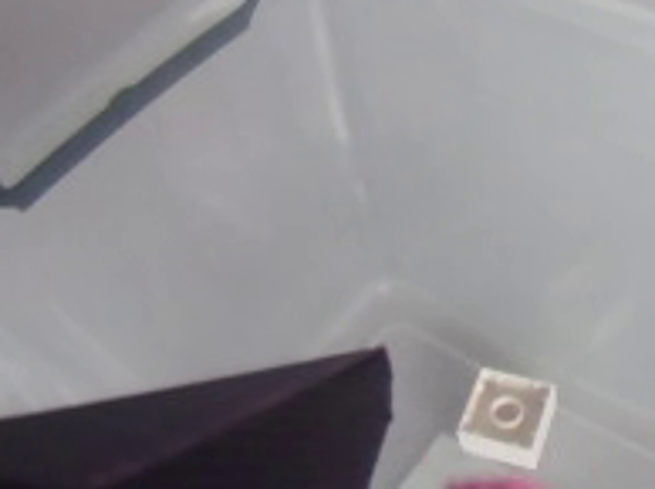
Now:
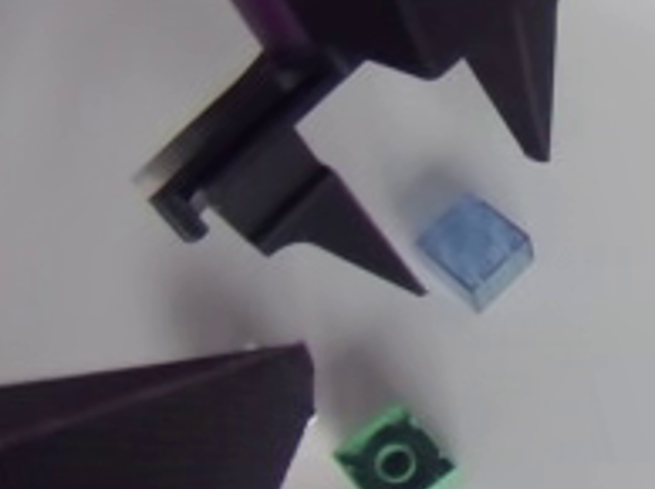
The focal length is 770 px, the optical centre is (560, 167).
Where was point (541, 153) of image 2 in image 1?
out of view
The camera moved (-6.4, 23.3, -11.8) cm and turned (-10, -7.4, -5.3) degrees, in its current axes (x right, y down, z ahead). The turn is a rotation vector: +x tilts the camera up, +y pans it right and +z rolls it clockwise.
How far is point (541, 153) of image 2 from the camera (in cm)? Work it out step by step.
Same point in image 1: out of view, so can't triangulate
Estimated depth ≈ 29.3 cm
